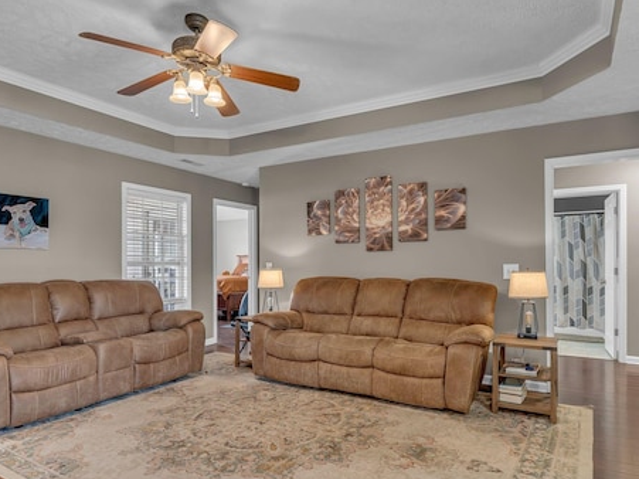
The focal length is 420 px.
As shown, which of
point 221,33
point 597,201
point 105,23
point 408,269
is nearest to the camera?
point 221,33

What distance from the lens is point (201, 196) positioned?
637 cm

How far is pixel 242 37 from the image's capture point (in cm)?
310

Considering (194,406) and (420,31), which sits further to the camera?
(194,406)

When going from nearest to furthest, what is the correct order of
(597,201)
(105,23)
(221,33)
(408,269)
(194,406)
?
(221,33), (105,23), (194,406), (408,269), (597,201)

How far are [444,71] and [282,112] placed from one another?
1.78 metres

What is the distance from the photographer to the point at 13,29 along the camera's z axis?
3076mm

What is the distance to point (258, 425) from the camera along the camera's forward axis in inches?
121

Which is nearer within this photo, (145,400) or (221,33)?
(221,33)

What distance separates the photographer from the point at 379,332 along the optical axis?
4.19 m

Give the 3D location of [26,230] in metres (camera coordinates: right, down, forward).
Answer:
(-2.93, -0.08, 4.43)

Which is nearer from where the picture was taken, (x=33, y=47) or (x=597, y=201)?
(x=33, y=47)

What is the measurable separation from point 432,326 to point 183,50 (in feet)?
9.86

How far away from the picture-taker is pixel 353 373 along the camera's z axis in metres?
3.71

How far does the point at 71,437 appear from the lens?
2.97 meters

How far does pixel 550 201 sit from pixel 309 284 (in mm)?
2674

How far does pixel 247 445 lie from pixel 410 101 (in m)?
3.29

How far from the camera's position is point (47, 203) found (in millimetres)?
4611

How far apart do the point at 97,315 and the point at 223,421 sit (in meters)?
2.03

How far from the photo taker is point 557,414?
10.4 feet

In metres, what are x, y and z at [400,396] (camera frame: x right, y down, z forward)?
(0.69, 1.32, 3.43)

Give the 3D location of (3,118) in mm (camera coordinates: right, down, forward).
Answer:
(-2844, -1081, 4062)

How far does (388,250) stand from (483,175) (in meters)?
1.30
